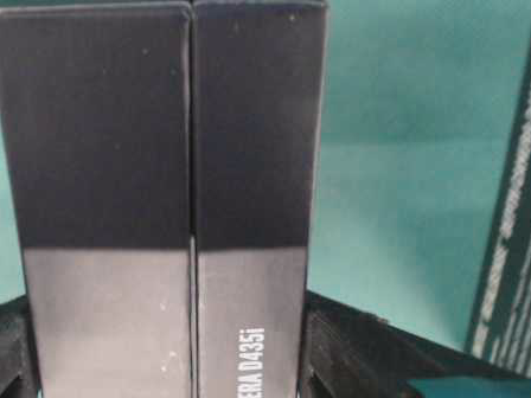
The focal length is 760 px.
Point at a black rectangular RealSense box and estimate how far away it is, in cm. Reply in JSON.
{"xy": [91, 76], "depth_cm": 12.1}
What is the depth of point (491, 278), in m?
0.257
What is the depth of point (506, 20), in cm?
21.8
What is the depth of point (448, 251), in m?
0.257
